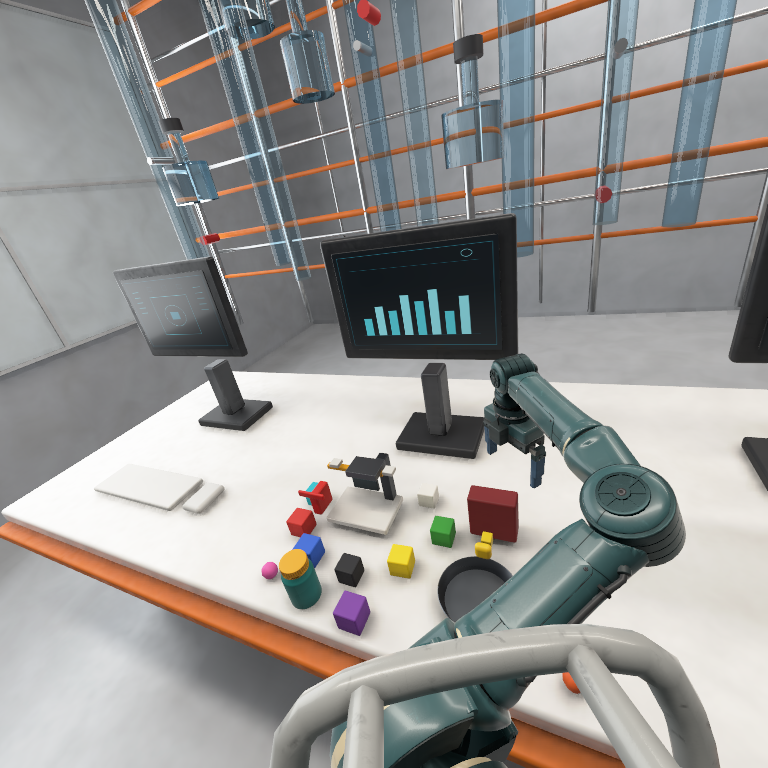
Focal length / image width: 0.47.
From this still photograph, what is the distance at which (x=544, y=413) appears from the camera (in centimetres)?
53.6

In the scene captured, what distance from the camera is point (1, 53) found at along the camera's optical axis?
2552 millimetres

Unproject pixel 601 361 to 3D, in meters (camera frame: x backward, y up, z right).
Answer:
(-3.351, 0.199, 1.919)

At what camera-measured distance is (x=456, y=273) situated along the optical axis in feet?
3.43

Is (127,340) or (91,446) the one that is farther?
(127,340)

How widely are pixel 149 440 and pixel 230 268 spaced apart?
3121 millimetres

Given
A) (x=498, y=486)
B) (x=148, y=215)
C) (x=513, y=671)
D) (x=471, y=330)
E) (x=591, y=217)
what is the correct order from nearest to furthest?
(x=513, y=671) < (x=471, y=330) < (x=498, y=486) < (x=148, y=215) < (x=591, y=217)

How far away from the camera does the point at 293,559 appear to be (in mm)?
914

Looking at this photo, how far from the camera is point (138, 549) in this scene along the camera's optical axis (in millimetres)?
1215

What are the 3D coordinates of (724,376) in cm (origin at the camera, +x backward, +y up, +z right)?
(-283.5, 5.6, 254.1)

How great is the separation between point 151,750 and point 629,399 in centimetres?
221.3

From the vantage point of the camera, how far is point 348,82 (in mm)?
2245

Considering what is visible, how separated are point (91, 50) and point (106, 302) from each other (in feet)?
6.49

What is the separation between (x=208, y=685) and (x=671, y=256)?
4916mm

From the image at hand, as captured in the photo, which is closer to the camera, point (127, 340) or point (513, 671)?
point (513, 671)

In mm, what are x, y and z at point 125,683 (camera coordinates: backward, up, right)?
(-1616, -1275, -1100)

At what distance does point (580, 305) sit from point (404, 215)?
2318 mm

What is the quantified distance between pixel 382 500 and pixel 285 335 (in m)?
4.54

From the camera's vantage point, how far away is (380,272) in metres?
1.13

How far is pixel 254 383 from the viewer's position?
225.1 centimetres

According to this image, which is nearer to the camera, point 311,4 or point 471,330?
point 471,330

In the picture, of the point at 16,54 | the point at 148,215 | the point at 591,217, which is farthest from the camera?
the point at 591,217

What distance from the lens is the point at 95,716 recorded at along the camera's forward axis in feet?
5.00
